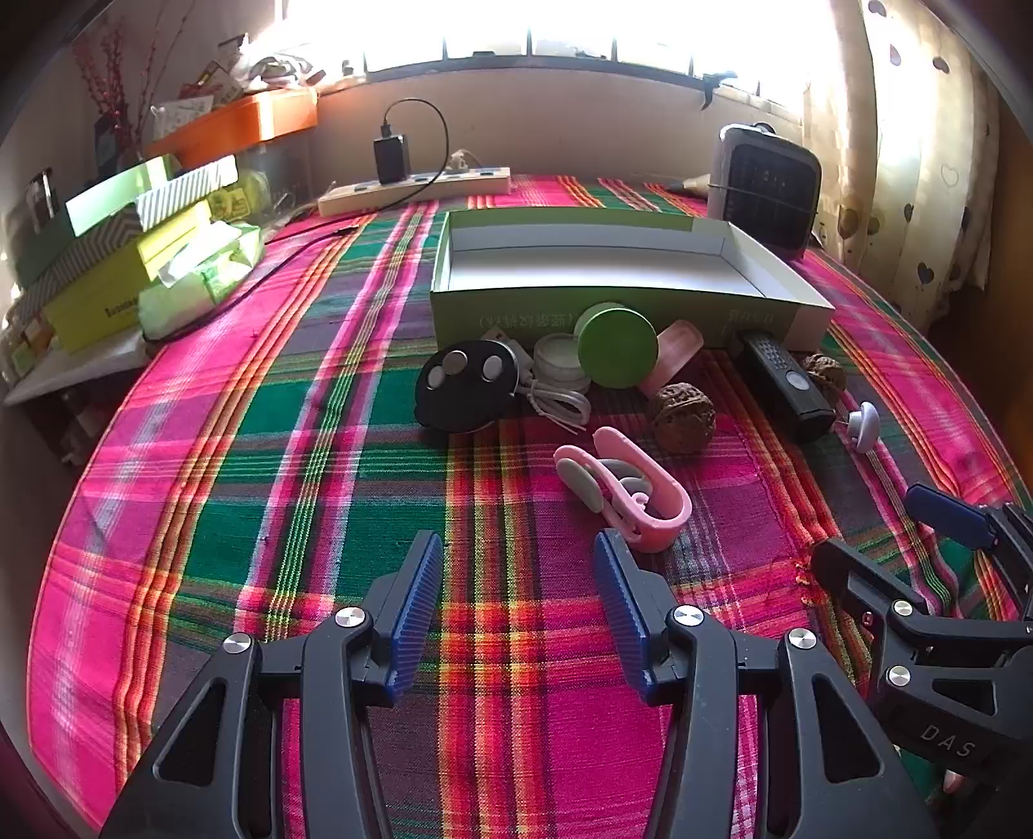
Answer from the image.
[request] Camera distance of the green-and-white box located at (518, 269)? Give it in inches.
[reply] Approximately 10.1 in.
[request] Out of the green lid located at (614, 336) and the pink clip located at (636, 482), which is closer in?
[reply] The pink clip.
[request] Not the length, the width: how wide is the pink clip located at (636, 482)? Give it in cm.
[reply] Approximately 2.5 cm.
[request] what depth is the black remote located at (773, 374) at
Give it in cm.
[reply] Approximately 15.4 cm.
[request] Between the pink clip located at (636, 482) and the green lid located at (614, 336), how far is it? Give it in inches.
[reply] Approximately 2.4 in.
